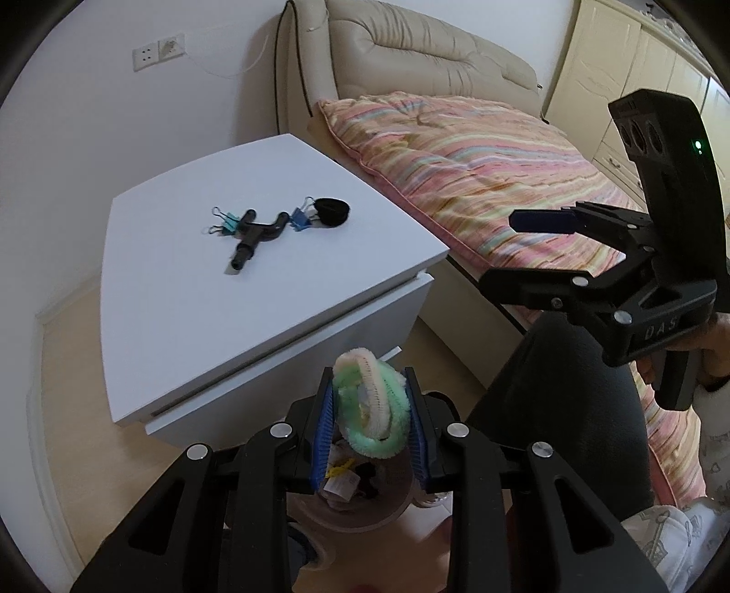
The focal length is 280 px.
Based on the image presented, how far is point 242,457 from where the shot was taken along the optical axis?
2.52 inches

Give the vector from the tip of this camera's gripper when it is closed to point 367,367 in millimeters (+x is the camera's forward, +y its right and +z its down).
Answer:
(-32, 0, -14)

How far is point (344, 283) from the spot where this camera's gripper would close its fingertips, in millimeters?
122

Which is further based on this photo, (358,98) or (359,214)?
(358,98)

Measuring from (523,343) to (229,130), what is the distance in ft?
3.450

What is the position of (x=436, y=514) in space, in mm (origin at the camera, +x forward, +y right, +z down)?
(507, 156, 471)

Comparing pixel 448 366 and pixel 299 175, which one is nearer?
pixel 299 175

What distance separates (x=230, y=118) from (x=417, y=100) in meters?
0.625

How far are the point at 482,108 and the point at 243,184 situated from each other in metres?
0.969

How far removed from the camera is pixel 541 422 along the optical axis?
0.804 feet

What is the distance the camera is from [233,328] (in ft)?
0.644

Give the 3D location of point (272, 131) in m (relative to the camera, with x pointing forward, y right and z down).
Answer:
(0.851, -0.360, -0.665)

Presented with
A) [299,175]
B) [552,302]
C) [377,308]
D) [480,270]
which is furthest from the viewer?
[480,270]

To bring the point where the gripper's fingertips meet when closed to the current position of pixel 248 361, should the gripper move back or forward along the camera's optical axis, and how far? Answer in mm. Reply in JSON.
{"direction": "forward", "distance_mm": 87}

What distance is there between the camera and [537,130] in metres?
0.880

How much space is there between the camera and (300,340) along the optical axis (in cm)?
24.5

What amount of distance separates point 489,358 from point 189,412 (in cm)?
55.6

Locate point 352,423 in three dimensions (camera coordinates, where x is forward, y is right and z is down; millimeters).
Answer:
(100, -6, 43)

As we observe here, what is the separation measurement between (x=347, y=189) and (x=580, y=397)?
358 millimetres

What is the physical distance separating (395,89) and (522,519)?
3.208ft

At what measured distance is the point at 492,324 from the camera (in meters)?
0.504

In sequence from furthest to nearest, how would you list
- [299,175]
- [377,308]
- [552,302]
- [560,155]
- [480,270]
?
[560,155]
[480,270]
[299,175]
[377,308]
[552,302]

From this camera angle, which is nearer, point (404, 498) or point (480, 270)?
point (404, 498)

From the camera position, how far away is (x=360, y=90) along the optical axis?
0.642 metres

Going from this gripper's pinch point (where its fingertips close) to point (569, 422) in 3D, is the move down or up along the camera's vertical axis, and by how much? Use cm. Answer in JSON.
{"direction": "down", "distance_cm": 8.0}

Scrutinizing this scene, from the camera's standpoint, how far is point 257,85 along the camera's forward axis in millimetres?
671

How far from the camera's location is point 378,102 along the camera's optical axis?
616 mm
